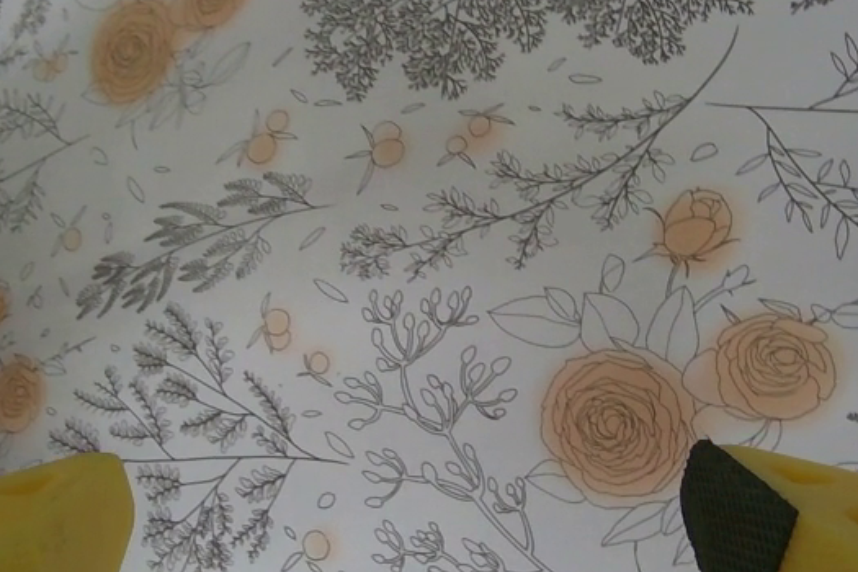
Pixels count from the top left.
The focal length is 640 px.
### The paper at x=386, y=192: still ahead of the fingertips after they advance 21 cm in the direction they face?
no

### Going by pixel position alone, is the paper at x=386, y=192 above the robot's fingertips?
yes

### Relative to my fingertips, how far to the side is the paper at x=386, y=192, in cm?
left 0.6 cm

